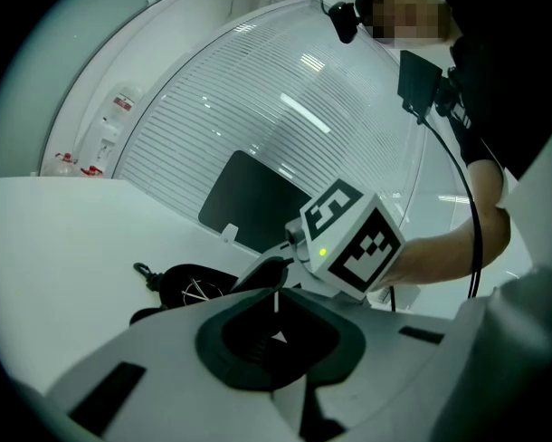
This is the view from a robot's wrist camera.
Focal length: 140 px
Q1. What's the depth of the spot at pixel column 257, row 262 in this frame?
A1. 18.6 cm.

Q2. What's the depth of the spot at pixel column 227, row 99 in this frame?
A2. 33.6 cm.

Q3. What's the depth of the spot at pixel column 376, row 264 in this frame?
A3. 8.6 cm.

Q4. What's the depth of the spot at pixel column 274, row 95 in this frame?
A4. 36.5 cm.

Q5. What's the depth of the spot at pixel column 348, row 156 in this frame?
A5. 46.0 cm.

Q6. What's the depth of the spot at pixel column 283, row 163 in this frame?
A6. 41.1 cm.

